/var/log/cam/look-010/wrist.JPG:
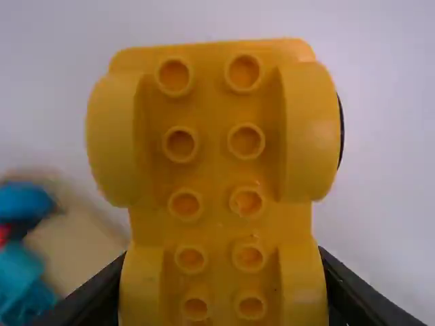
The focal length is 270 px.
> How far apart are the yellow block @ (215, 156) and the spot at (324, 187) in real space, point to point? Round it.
About 1in
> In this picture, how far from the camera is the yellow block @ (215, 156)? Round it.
About 3in
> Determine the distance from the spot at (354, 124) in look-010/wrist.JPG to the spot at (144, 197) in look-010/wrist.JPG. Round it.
About 7in
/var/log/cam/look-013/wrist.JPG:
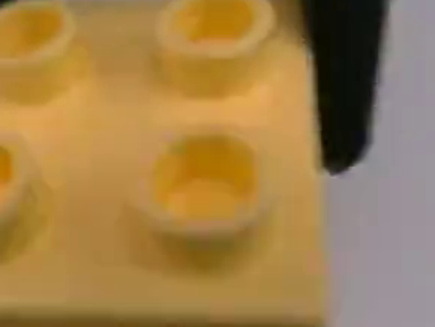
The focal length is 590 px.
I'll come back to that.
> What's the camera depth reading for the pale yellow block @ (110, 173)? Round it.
About 2in
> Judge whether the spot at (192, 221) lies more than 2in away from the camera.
No
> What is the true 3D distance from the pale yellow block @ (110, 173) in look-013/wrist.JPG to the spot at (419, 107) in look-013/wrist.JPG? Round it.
About 5in
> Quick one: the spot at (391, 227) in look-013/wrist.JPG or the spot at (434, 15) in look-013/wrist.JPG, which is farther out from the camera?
The spot at (434, 15) in look-013/wrist.JPG
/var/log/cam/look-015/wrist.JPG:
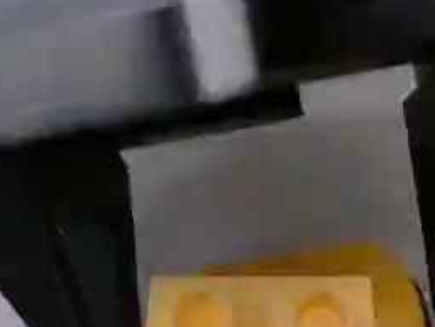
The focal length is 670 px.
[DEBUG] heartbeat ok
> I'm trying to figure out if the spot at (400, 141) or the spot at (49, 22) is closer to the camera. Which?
The spot at (49, 22)
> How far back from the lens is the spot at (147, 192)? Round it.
About 8in
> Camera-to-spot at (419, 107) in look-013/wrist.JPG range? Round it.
About 6in
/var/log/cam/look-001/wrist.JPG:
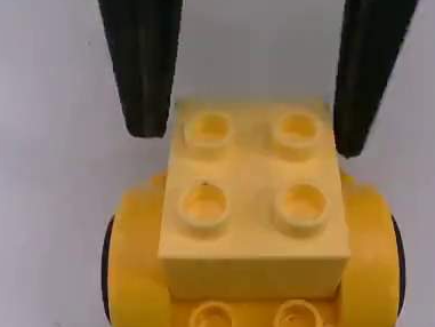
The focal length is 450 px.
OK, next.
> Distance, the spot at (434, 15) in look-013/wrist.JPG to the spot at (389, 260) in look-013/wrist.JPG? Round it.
About 3in
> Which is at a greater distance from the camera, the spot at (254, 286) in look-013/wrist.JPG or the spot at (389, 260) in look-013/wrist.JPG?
The spot at (389, 260) in look-013/wrist.JPG
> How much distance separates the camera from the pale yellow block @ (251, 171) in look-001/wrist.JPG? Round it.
About 3in
